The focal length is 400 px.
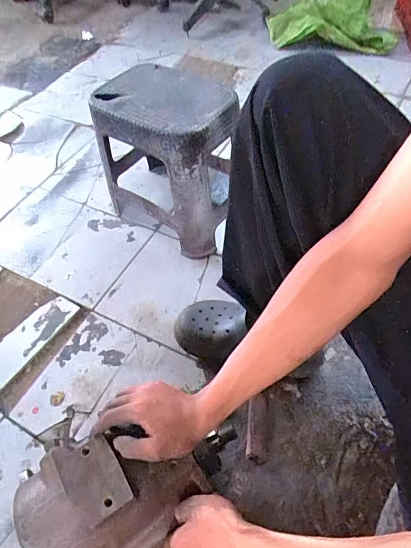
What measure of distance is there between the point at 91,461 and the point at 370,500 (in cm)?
42.3

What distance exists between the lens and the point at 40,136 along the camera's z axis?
1.231m

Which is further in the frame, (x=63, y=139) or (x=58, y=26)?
(x=58, y=26)

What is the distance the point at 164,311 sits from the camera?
82.4cm

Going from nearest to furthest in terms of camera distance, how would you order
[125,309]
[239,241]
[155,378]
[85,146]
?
[239,241] < [155,378] < [125,309] < [85,146]

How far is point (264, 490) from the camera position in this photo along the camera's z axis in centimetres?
61.5

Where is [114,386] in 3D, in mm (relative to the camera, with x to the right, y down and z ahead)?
(-169, 209, 735)

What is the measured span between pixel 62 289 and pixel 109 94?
16.76 inches

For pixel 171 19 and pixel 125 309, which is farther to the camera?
pixel 171 19

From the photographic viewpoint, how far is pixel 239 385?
1.422ft

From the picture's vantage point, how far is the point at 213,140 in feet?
2.421

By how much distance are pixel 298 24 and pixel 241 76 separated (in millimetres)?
311

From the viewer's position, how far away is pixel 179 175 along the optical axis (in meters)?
0.745

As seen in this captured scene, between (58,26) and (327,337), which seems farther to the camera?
(58,26)

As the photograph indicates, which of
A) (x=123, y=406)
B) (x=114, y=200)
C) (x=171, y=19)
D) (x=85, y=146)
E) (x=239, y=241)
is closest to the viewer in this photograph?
(x=123, y=406)

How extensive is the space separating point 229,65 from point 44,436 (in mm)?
1320

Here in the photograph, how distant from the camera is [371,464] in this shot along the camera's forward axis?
623mm

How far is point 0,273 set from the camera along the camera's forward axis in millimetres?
930

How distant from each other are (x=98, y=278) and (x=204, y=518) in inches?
23.32

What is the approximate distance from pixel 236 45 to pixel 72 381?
140.2 cm

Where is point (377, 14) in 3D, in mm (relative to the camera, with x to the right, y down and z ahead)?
(703, -1060, 1616)

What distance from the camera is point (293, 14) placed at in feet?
4.635

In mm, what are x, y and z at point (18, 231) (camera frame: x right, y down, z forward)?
(-466, -106, 984)
